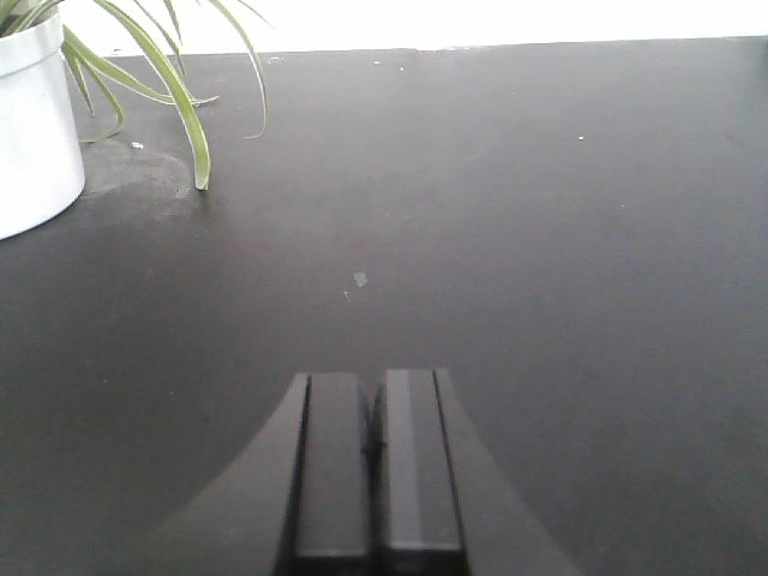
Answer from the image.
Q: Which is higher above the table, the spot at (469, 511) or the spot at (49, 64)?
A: The spot at (469, 511)
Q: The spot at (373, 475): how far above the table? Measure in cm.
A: 14.4 centimetres
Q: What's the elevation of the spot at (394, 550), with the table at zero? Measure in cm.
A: 15.0 centimetres
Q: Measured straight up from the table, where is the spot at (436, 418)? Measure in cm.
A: 14.4 centimetres
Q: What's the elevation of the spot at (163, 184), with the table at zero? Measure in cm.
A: 0.0 centimetres
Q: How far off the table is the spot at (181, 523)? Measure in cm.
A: 15.5 centimetres
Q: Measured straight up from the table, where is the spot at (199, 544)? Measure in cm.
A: 15.7 centimetres
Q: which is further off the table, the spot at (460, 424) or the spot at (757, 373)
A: The spot at (460, 424)
